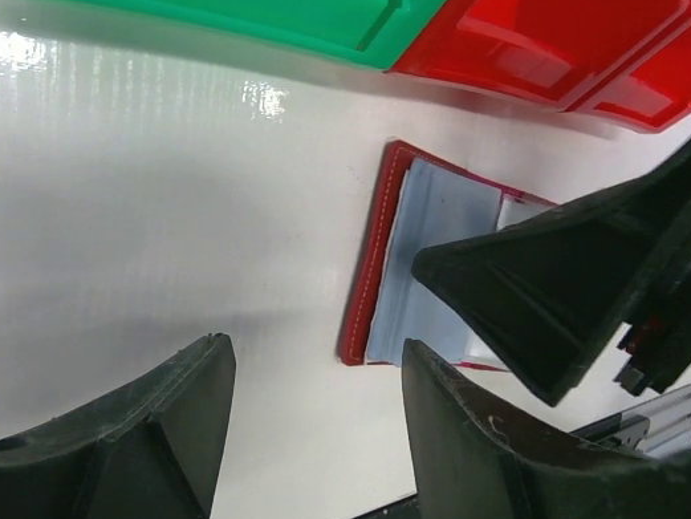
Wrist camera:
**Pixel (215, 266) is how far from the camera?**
19.2 centimeters from the camera.

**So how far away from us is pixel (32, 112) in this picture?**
The depth is 14.7 centimeters.

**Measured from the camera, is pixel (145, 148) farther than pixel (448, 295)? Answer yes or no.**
no

